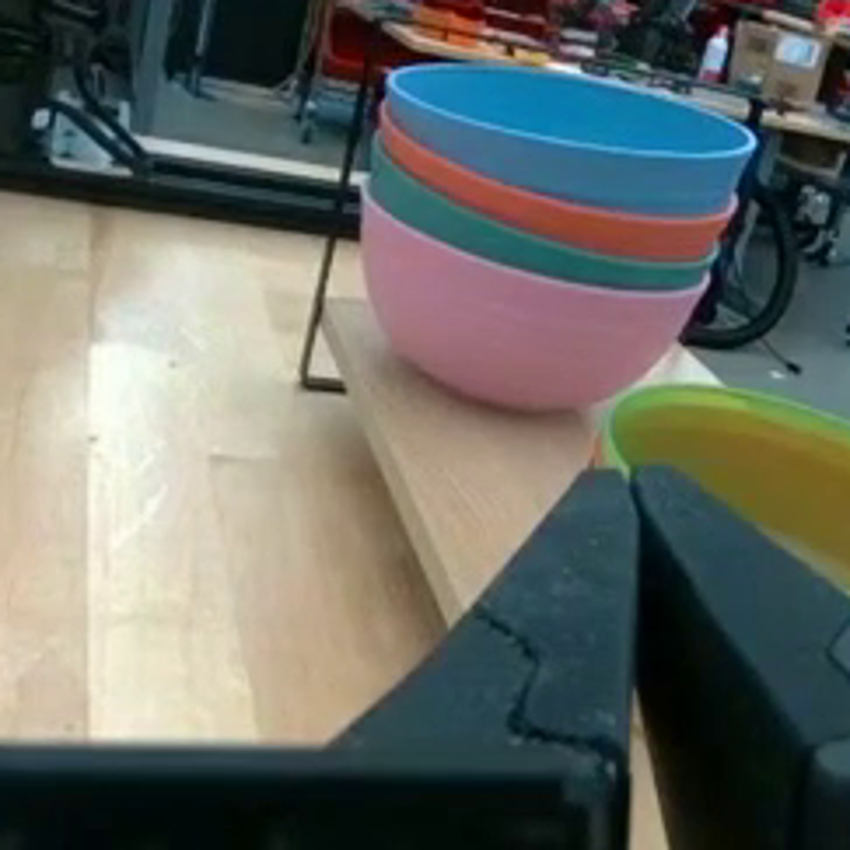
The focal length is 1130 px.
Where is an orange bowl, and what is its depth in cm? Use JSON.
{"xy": [662, 239], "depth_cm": 41.0}
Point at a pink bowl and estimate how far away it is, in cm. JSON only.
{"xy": [540, 344], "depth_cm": 42.1}
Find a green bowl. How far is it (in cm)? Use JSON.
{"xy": [414, 204], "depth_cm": 41.7}
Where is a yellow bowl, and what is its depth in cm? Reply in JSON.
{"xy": [841, 498], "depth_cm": 35.1}
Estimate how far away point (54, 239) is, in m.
0.64
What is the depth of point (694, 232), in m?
0.42
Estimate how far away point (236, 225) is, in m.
0.74
